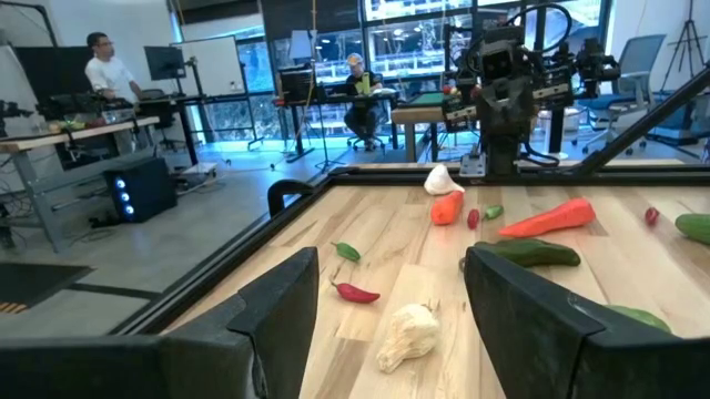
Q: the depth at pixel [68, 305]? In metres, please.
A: 2.00
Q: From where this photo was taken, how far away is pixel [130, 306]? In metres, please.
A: 1.94
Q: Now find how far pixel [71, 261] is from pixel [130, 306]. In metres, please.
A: 1.01
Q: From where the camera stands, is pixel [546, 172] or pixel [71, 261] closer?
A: pixel [546, 172]
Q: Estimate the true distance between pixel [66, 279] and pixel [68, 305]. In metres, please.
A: 0.38
